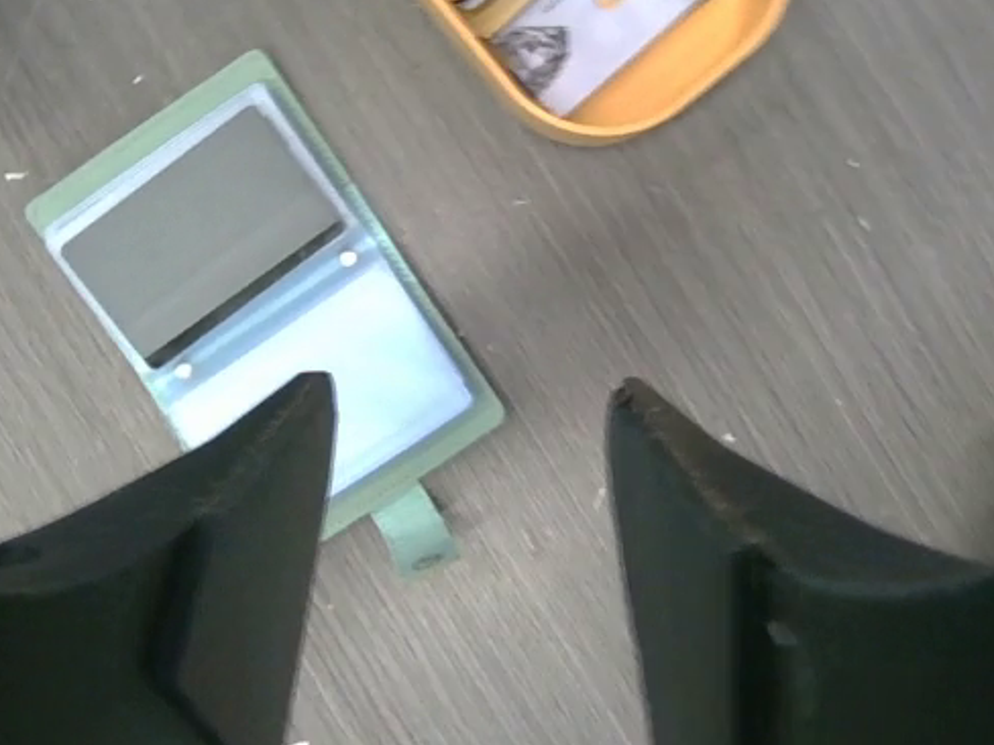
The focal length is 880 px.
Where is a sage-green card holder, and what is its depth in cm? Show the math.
Location: (214, 235)
Edge pixels: (140, 127), (437, 563)
Size in pixels = √((437 - 140)² + (563 - 127)²) = 528 px
Real size ≈ 18.6 cm
Distance = focal length · real size / size in pixels = 880 · 18.6 / 528 = 31.0 cm
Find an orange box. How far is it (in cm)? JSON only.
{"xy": [730, 23], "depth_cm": 30.3}
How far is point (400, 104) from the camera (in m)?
0.316
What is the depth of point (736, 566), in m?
0.077
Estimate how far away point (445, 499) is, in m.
0.319
